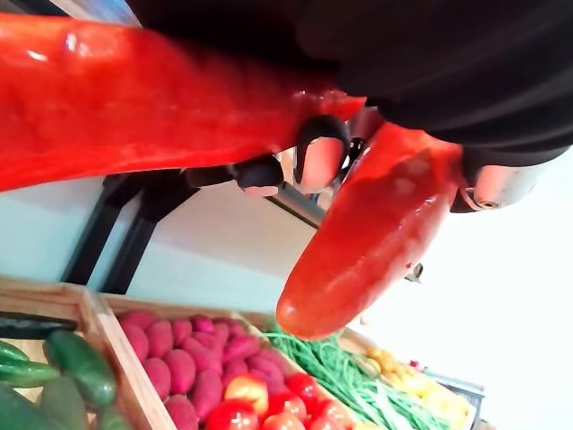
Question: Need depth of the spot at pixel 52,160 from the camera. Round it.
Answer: I'd estimate 7 cm.

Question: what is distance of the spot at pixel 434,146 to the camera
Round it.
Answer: It's 10 cm away.

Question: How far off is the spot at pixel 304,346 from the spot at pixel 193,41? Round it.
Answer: I'd say 83 cm.

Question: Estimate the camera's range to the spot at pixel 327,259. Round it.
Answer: Maybe 9 cm.

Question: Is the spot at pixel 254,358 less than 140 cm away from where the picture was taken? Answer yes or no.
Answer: yes

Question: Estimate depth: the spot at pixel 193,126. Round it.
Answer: I'd say 8 cm.

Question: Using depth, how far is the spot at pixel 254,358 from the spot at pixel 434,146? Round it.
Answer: That's roughly 58 cm.

